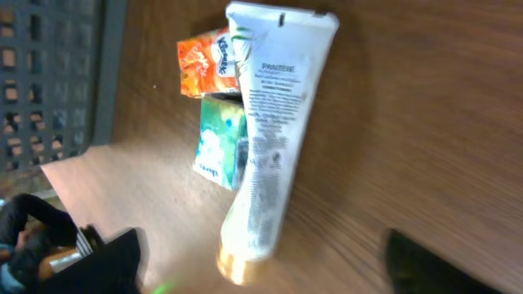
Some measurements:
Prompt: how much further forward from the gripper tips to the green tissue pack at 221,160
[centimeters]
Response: 13.1 cm.

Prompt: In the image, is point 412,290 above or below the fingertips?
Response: In the image, point 412,290 is below the fingertips.

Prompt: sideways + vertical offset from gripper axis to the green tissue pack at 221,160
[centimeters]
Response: To line the gripper up with the green tissue pack at 221,160 in its own frame, it should move 3.4 cm left and 3.5 cm down.

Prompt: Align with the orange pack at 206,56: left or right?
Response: left

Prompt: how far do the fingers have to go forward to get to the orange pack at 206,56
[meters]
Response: That'd be 0.173 m.

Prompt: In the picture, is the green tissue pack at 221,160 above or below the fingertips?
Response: In the picture, the green tissue pack at 221,160 is above the fingertips.

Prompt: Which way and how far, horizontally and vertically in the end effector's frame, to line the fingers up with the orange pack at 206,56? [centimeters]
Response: The alignment correction needed for the orange pack at 206,56 in the gripper frame is 4.8 cm left and 4.6 cm up.

